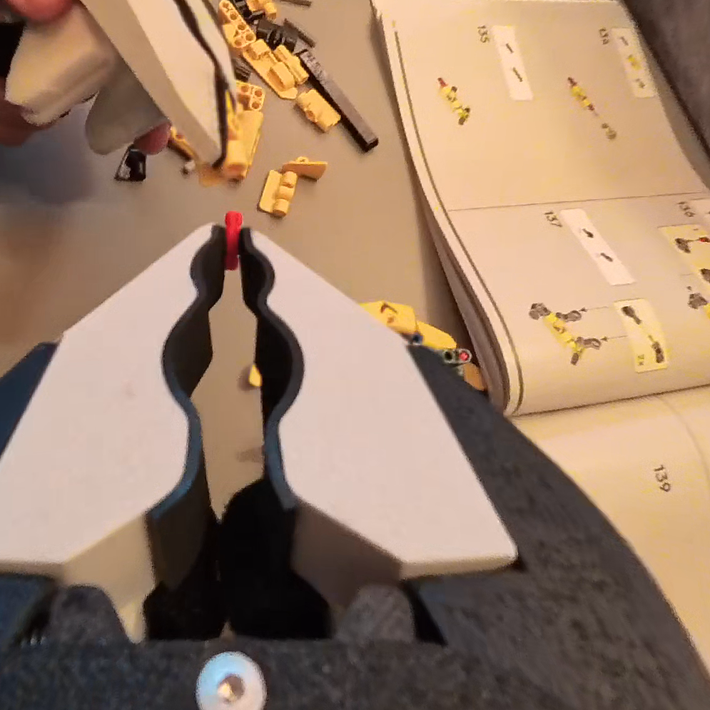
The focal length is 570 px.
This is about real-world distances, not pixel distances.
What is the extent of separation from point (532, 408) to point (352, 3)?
26.0cm

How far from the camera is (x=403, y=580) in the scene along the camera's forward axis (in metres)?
0.068

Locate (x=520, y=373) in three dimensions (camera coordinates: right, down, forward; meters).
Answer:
(0.074, 0.006, 0.295)

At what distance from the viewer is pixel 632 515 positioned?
0.311 m

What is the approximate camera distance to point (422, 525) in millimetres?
73

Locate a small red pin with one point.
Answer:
(232, 240)

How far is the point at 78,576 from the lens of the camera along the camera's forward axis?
61 mm

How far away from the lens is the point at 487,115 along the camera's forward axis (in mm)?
358

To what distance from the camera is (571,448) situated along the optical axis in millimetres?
308

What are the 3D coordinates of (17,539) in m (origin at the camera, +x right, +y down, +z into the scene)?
(-0.039, 0.021, 0.062)

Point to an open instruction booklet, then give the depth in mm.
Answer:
(594, 217), 358 mm

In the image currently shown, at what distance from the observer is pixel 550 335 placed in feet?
1.002

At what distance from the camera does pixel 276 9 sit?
1.028 feet

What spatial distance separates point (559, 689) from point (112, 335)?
0.074 metres
